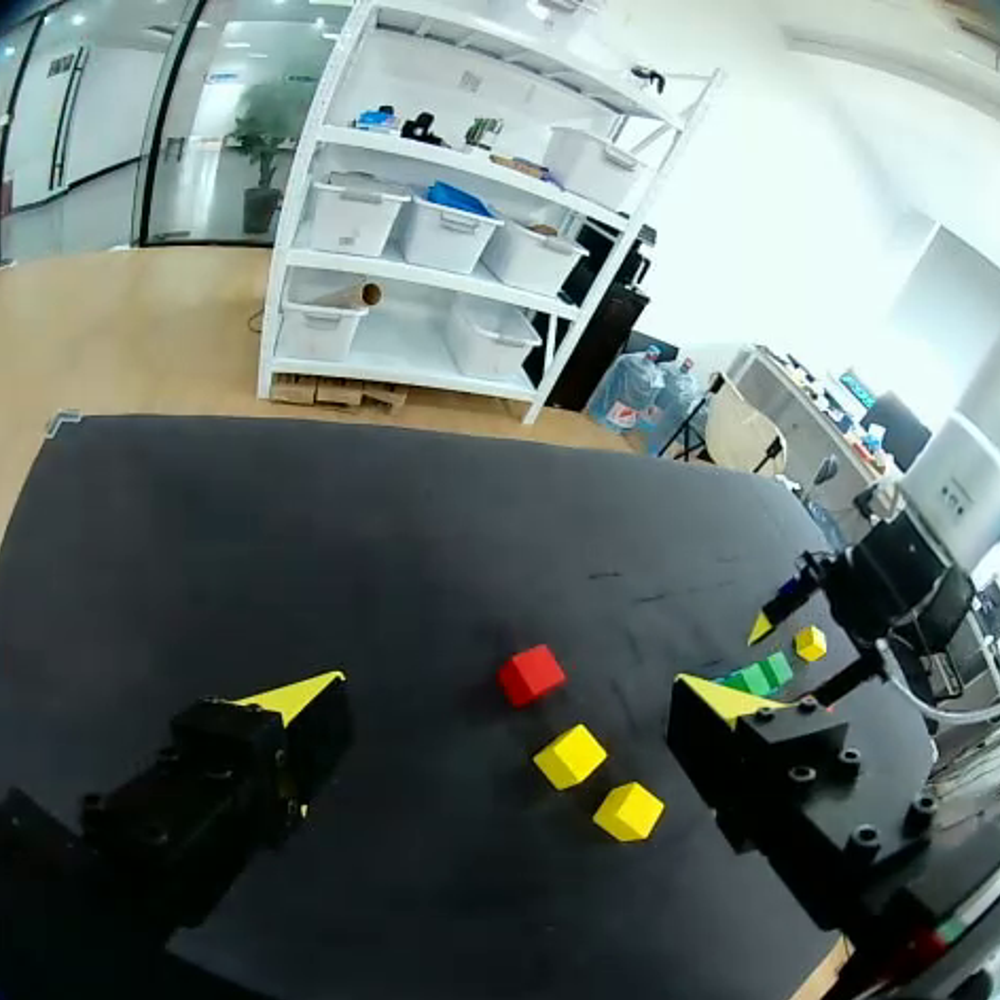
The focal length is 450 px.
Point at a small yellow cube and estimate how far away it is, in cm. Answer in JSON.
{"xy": [630, 810], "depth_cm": 23.5}
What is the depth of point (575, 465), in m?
0.516
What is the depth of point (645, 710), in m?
0.328
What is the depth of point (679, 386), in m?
1.952
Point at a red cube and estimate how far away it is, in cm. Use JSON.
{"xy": [532, 672], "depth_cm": 28.0}
